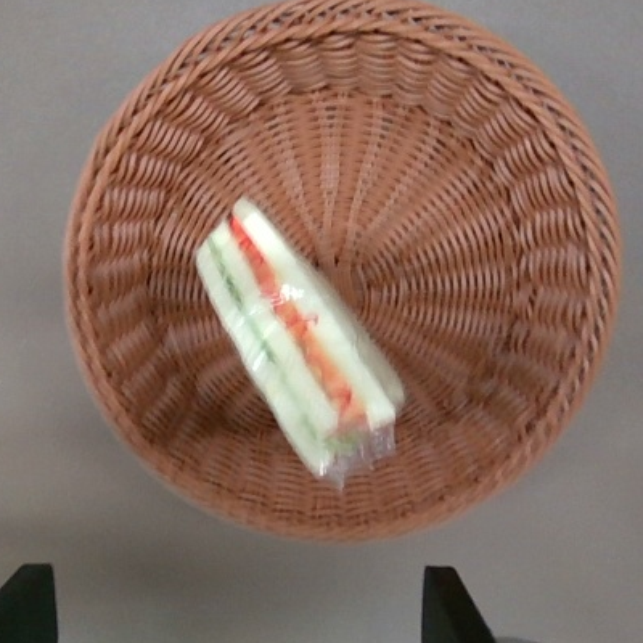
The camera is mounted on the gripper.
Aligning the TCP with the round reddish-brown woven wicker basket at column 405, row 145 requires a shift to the right.
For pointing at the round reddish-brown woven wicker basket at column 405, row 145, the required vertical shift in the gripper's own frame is up.
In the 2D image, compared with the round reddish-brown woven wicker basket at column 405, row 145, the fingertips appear lower.
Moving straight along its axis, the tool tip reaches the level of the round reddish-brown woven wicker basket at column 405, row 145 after 0.207 meters.
